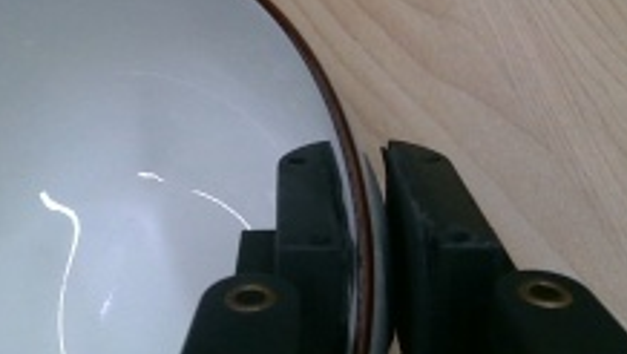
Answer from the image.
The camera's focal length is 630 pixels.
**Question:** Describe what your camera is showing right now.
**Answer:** My two black gripper fingers are on either side of the brown rim of a shiny white dish, which fills the left of the view. The dish is on a surface with a light wood grain, and bright reflections show on its glossy inside.

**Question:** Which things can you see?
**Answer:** I can see a white dish with a brown rim, a light wood-grain surface and my black gripper fingers.

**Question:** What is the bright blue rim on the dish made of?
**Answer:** The rim of the dish is brown, not bright blue.

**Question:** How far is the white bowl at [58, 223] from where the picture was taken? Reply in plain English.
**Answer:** Relative to the camera, the white bowl at [58, 223] sits at a depth of 17.3 cm.

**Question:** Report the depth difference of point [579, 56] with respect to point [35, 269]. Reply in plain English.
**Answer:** The depth of point [579, 56] minus the depth of point [35, 269] comes out to 5.2 cm.

